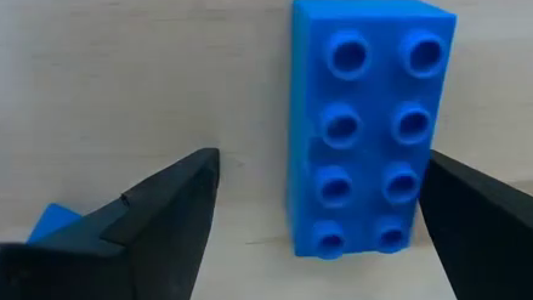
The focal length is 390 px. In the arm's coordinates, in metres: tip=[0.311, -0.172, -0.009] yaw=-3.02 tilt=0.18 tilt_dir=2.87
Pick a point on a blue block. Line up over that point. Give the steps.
Blue block: pixel (367, 124)
Going straight down, the gripper lands at: (322, 168)
Gap right in the picture: about 0.006 m
Gap up in the picture: about 0.021 m
Picture right, in the arm's axes = (cos(yaw), sin(yaw)) = (cos(-3.02), sin(-3.02)) = (-0.993, -0.121)
Picture up, in the arm's axes = (-sin(yaw), cos(yaw)) = (0.121, -0.993)
Move = gap right * picture right + gap up * picture up = 0.006 * (-0.993, -0.121) + 0.021 * (0.121, -0.993) = (-0.003, -0.022) m
Goal = tip + move = (0.311, -0.172) + (-0.003, -0.022) = (0.308, -0.194) m
Length of the move = sqrt((-0.003)^2 + (-0.022)^2) = 0.022 m
Already lined up (within 0.02 m)? 0.022 >= 0.02, so no
